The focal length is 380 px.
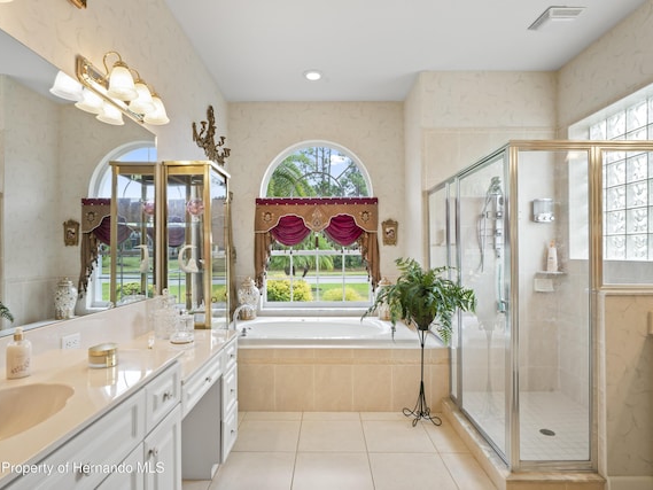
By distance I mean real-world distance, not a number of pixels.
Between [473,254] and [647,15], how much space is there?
193 cm

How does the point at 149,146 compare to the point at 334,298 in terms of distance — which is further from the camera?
the point at 334,298

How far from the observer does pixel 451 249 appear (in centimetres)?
302

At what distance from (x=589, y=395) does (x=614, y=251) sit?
2.63ft

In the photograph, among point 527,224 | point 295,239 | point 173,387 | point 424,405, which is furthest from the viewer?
point 295,239

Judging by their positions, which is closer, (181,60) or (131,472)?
(131,472)

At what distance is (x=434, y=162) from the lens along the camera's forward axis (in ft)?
11.6

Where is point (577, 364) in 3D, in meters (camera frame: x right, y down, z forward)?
(1.39, 0.66, 2.14)

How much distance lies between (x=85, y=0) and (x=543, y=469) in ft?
10.4

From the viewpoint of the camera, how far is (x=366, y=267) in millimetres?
4185

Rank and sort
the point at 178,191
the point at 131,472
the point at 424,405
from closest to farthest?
the point at 131,472, the point at 178,191, the point at 424,405

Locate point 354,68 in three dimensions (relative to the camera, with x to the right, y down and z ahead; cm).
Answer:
(24, -157, 342)

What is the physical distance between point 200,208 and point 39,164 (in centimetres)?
118

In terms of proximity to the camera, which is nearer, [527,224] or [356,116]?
[527,224]

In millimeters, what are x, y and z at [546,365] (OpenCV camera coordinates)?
(1208, 661, 2120)

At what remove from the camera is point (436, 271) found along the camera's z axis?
2.89 m

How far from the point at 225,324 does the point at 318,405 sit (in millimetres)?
979

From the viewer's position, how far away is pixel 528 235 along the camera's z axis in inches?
82.0

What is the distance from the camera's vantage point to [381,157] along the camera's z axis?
421 centimetres

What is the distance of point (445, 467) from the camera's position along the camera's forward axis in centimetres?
228

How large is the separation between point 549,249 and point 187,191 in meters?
2.20

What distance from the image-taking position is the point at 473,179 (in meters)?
2.58

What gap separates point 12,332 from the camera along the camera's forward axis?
126 centimetres
